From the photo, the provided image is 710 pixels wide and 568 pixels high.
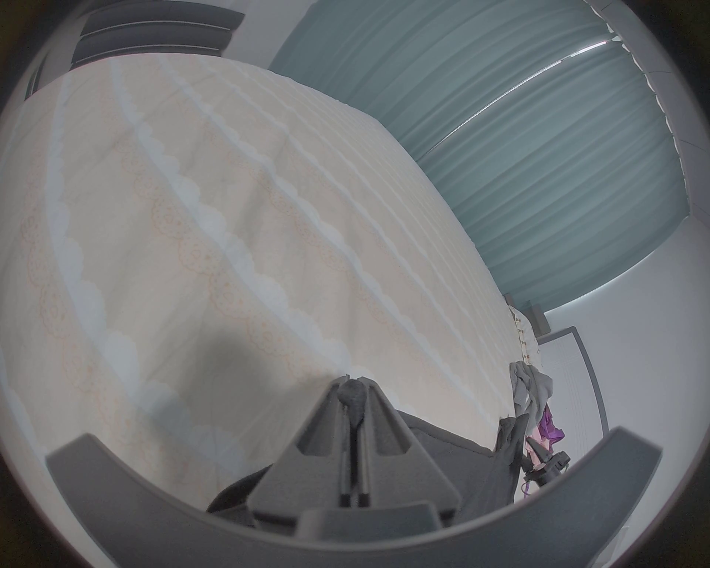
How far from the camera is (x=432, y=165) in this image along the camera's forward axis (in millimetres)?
1140

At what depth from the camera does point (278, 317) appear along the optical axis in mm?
104

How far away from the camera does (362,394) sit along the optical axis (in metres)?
0.075

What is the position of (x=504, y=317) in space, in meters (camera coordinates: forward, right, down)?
(0.749, 0.710, 0.159)

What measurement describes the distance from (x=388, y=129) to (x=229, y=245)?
150.5 cm

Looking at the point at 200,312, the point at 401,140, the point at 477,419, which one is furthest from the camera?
the point at 401,140

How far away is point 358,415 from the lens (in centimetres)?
6.6

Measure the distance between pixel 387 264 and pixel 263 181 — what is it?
0.477ft

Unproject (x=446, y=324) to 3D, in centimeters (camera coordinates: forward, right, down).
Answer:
(24.9, 13.0, 5.8)

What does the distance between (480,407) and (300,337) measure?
30.3 cm

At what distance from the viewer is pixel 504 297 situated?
1410 millimetres

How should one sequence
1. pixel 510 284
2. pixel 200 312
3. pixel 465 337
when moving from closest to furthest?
1. pixel 200 312
2. pixel 465 337
3. pixel 510 284

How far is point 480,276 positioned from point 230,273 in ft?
2.544

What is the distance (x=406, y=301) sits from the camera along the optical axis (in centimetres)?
20.1

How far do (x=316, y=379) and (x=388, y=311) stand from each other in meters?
0.093

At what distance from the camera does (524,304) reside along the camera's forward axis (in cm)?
139.9

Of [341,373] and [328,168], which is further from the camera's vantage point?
[328,168]

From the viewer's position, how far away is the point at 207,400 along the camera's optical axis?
0.206 feet

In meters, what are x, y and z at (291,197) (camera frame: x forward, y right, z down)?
(0.149, -0.053, -0.073)

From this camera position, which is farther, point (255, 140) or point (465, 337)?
point (465, 337)

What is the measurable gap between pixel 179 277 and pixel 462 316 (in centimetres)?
37.0

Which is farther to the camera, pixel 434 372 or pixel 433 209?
pixel 433 209

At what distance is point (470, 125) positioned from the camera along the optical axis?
893 mm
